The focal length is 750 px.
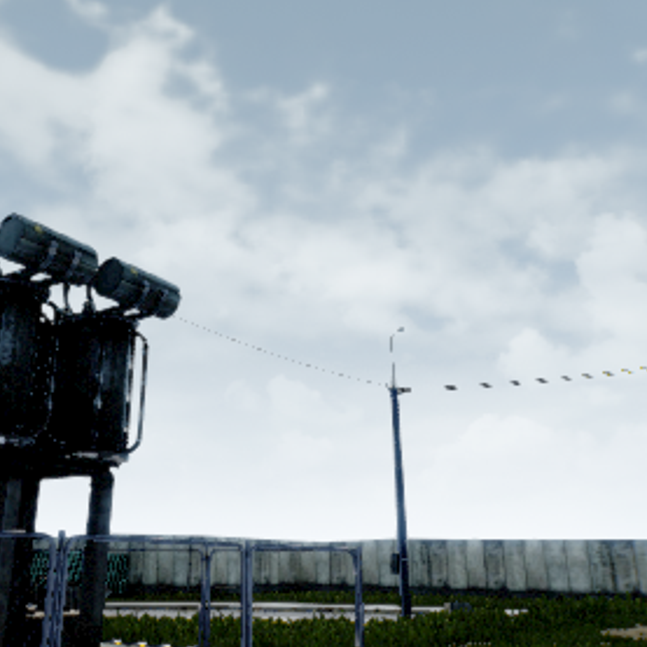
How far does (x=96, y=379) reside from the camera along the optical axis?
556 inches

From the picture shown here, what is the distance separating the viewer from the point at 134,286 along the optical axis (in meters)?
14.5

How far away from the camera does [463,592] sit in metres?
48.6

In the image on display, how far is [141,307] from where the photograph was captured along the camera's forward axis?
1499cm

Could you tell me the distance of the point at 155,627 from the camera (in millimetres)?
20641

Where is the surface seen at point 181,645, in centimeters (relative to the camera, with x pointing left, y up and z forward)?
(344, -757, 1771)

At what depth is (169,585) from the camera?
44.7m

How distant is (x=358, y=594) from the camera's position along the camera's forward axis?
14446 mm

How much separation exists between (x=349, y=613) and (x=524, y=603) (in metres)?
9.86

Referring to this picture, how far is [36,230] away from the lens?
41.0ft

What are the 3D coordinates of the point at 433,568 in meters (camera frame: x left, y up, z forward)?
(-6.74, -15.78, 49.97)

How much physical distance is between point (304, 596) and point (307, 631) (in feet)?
85.7

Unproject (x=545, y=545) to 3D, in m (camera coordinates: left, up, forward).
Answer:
(-12.94, -13.25, 47.03)

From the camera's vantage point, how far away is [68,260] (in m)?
13.1

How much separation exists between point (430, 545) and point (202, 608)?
36.5 metres
